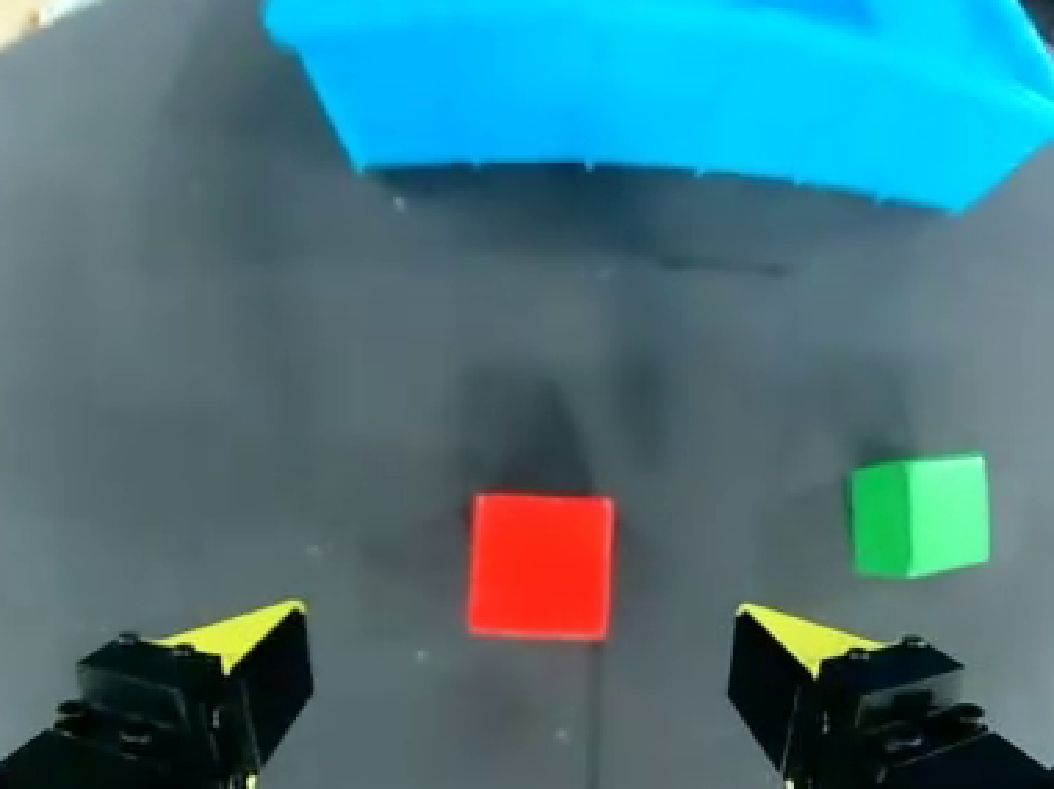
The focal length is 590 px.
The width of the red cube at x=540, y=549 is 1 inch.
The distance between the camera and the red cube at x=540, y=549 comes out to 5 inches.
